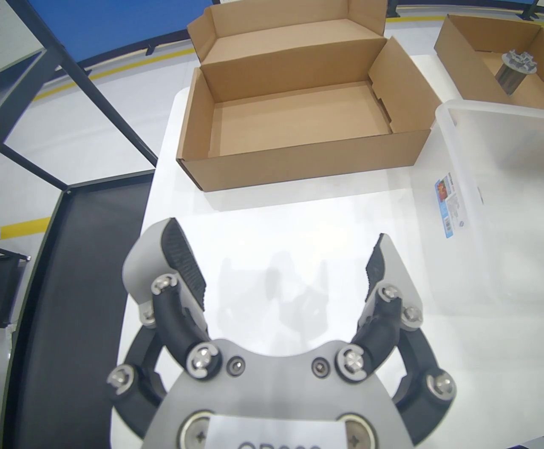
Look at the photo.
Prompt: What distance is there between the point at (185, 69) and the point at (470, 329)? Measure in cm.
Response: Estimated: 174.2cm.

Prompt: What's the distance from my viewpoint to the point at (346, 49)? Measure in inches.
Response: Around 12.3in.

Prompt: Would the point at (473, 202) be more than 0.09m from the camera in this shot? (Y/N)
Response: Y.

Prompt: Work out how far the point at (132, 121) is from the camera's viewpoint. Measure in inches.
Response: It's 43.6in away.

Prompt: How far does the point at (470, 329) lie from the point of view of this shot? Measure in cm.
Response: The point at (470, 329) sits about 18.9cm away.

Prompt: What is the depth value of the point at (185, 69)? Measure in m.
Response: Estimated at 1.283m.

